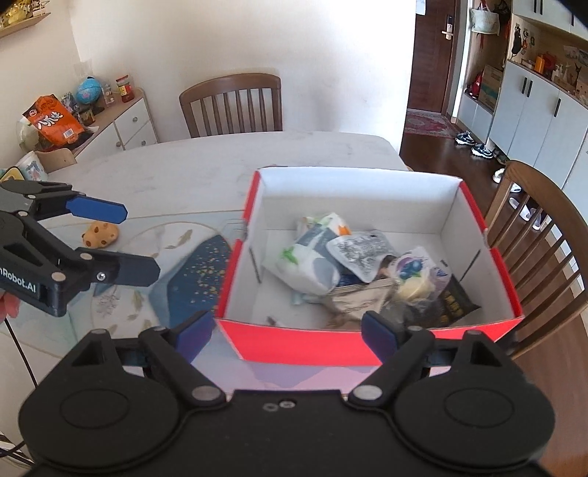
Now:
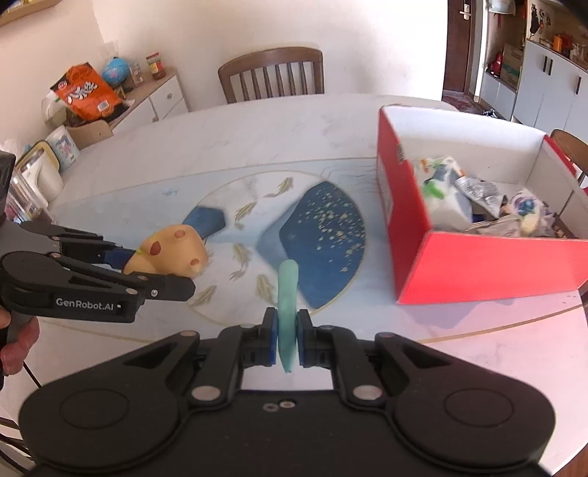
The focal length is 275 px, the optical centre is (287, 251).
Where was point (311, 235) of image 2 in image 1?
[190, 289]
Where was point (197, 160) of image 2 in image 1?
[128, 204]
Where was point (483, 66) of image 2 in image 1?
[462, 87]
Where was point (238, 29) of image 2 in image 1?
[202, 54]
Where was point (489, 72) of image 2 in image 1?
[468, 93]
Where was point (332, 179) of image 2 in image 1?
[225, 233]
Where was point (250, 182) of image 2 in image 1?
[160, 232]
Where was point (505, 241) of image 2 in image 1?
[301, 333]
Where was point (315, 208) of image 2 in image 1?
[200, 263]
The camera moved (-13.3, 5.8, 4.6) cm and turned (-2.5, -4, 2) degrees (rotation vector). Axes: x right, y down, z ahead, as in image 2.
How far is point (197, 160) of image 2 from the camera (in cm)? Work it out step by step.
Match in image 1: (128, 204)
Lens distortion: too large to triangulate
Estimated depth ≈ 46.3 cm
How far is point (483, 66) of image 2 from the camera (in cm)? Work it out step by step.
Match in image 1: (462, 87)
Lens distortion: too large to triangulate
Estimated depth ≈ 176.2 cm
